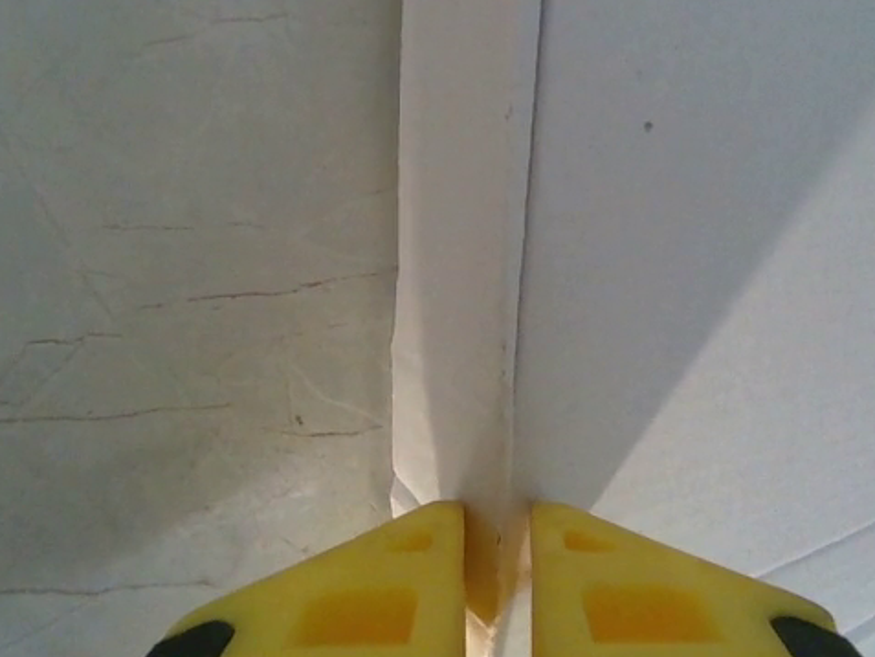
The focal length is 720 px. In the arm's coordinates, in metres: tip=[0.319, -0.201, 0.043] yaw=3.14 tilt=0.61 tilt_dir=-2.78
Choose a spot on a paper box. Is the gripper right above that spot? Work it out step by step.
Paper box: pixel (797, 252)
Going straight down, the gripper lands at: (424, 478)
Offset right in the image ≈ 0.051 m
Offset up in the image ≈ 0.032 m
Image right, in the arm's axes = (cos(yaw), sin(yaw)) = (cos(3.14), sin(3.14)) = (-1.000, 0.002)
Image up, in the arm's axes = (-sin(yaw), cos(yaw)) = (-0.002, -1.000)
Move = offset right * image right + offset up * image up = 0.051 * (-1.000, 0.002) + 0.032 * (-0.002, -1.000) = (-0.051, -0.032) m
New position = tip + move = (0.319, -0.201) + (-0.051, -0.032) = (0.268, -0.233) m
Length of the move = sqrt((-0.051)^2 + (-0.032)^2) = 0.060 m
Lined up (within 0.02 m)? 0.060 >= 0.02, so no
